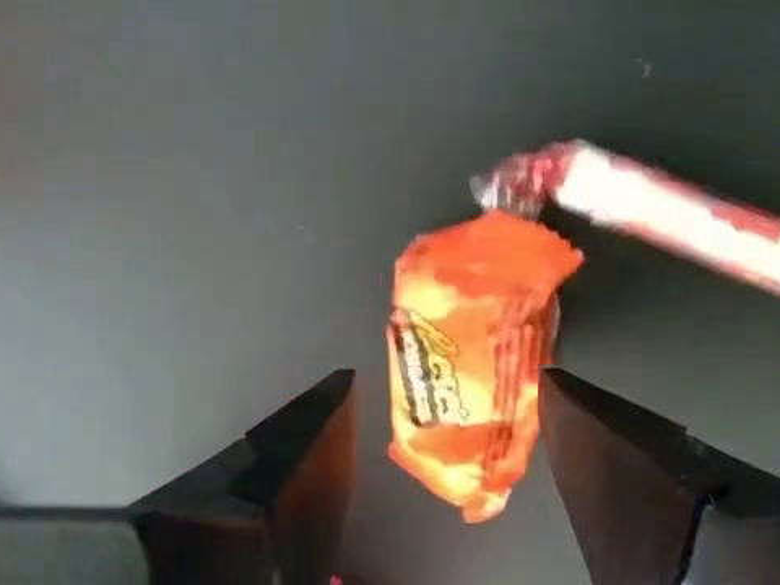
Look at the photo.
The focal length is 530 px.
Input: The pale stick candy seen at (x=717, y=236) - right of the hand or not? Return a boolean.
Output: true
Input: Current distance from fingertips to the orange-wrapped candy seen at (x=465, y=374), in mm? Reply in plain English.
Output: Straight-line range from the fingertips to the orange-wrapped candy seen at (x=465, y=374): 4 millimeters.
